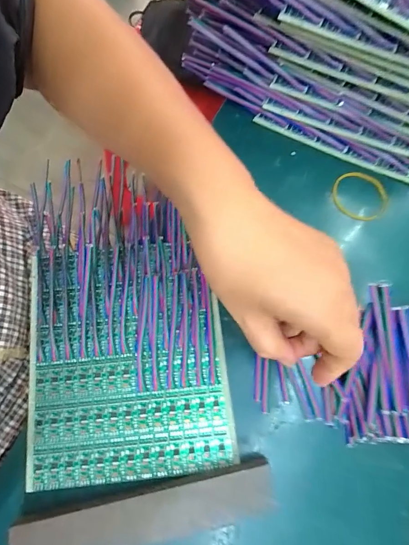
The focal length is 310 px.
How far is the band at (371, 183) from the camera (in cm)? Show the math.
Edges: (330, 196), (388, 197)
Actual size ≈ 5.7 cm
Size in the image = √((388 - 330)² + (197 - 196)²) = 58 px
Distance = focal length · actual size / size in the image = 310 · 5.7 / 58 = 30.5 cm
